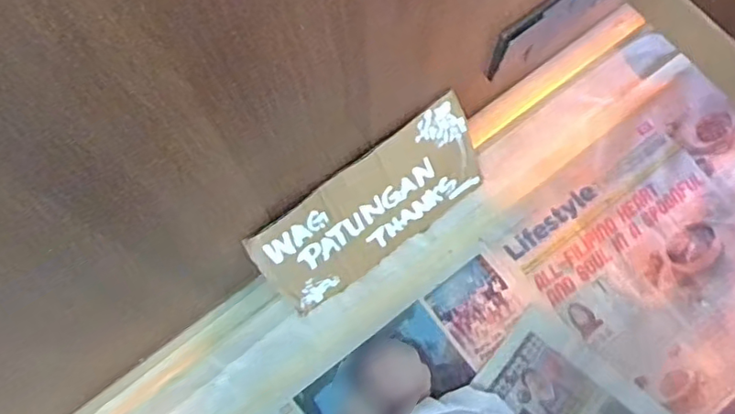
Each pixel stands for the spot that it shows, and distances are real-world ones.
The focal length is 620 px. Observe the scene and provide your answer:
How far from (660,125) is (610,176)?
0.254 ft

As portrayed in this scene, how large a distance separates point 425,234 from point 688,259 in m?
0.249

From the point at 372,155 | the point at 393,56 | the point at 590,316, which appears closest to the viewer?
the point at 393,56

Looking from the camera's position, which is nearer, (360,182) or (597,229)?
(360,182)

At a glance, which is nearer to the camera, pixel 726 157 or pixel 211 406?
pixel 211 406

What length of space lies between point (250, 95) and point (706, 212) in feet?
1.567

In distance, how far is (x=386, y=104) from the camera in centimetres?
47.3

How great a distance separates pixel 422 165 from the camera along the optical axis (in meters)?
0.551

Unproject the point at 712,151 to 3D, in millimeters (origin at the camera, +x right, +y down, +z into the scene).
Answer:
(339, -54, 612)

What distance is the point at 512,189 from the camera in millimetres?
602

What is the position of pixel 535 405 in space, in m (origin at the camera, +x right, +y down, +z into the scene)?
(0.146, 0.173, 0.542)

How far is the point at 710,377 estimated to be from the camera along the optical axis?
55.5 centimetres

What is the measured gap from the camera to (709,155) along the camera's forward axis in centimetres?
61.2

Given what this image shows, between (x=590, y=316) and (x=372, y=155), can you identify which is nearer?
(x=372, y=155)

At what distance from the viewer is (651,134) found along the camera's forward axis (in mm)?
621

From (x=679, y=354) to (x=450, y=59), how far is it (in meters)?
0.338

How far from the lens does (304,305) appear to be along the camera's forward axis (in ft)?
1.839

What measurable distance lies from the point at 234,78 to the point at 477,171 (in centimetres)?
33.6

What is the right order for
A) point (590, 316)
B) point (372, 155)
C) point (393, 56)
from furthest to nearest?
point (590, 316), point (372, 155), point (393, 56)

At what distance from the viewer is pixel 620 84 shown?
646mm

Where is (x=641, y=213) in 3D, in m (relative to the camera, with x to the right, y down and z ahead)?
(0.263, 0.007, 0.598)

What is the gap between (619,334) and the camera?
0.564m

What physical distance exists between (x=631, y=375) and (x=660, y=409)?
3.6cm
